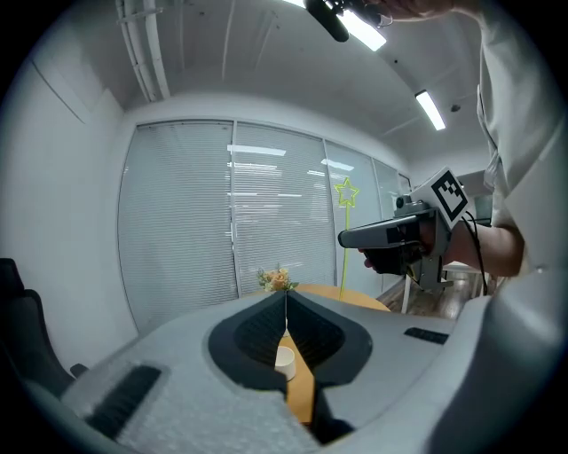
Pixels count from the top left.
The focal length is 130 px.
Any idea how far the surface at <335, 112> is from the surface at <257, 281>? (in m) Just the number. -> 2.668
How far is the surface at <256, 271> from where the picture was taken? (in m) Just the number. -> 1.151
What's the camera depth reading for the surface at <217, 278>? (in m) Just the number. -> 1.025
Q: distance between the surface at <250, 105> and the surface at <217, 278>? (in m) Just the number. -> 1.863
